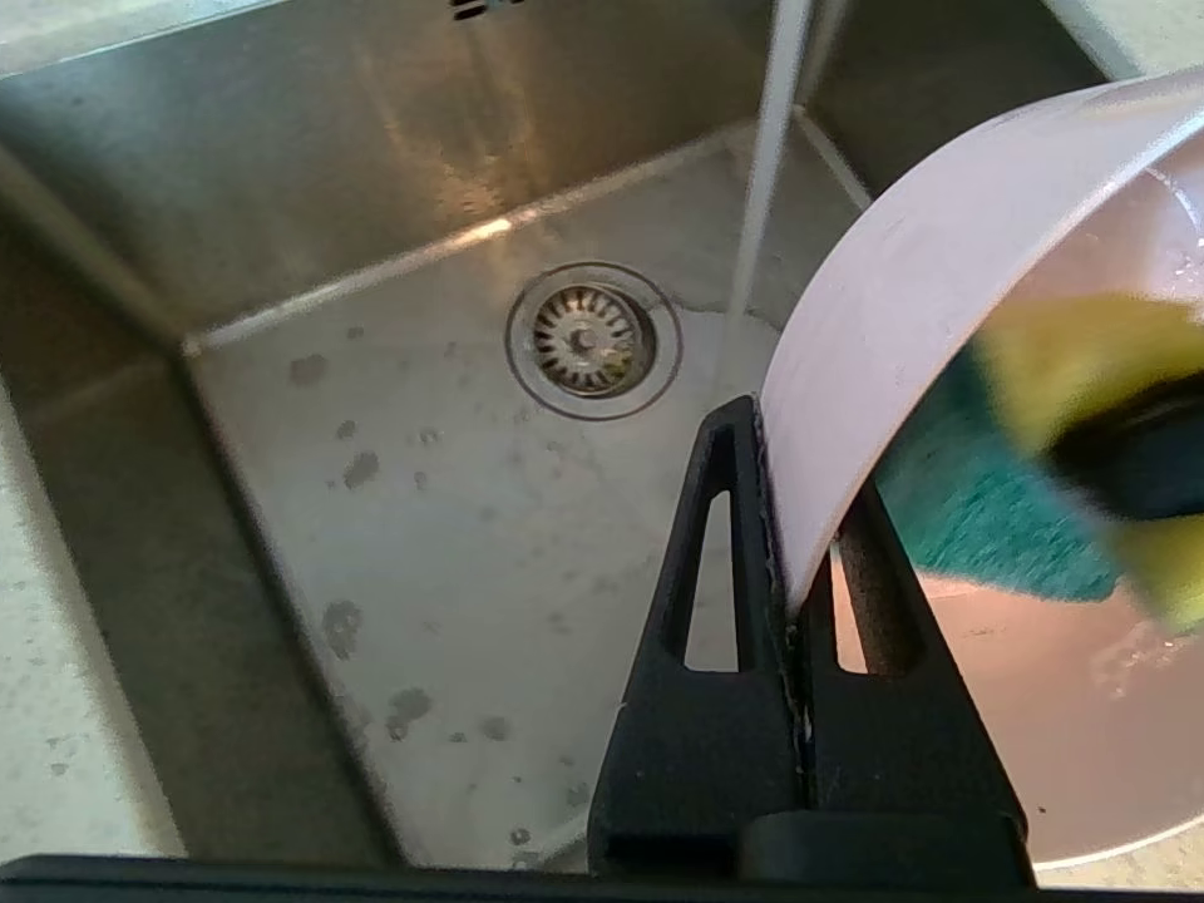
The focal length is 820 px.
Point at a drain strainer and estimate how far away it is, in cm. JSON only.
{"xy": [592, 324], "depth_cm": 56.1}
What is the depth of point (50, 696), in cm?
23.9
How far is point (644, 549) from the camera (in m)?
0.520
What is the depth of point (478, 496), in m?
0.515
